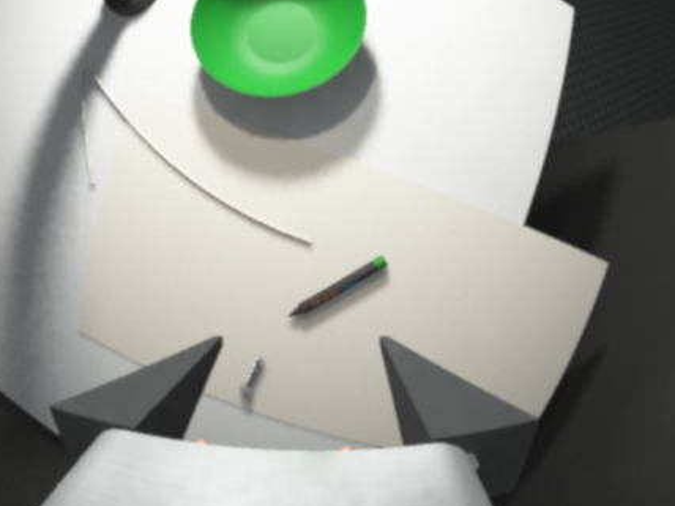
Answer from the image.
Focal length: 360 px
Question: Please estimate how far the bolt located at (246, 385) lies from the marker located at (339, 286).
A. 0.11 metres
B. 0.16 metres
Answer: B. 0.16 metres

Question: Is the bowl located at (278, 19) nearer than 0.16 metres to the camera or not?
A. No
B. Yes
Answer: A. No

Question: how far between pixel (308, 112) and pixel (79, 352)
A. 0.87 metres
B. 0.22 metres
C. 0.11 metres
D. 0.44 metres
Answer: D. 0.44 metres

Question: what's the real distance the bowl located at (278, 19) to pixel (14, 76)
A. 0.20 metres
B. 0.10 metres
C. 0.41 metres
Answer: C. 0.41 metres

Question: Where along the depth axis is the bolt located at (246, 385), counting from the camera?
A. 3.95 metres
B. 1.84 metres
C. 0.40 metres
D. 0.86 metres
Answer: C. 0.40 metres

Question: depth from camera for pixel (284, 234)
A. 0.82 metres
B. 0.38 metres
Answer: B. 0.38 metres

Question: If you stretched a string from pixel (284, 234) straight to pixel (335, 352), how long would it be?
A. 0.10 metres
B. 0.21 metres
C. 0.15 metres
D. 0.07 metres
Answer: C. 0.15 metres

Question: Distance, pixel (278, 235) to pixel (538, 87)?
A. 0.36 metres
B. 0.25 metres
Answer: A. 0.36 metres

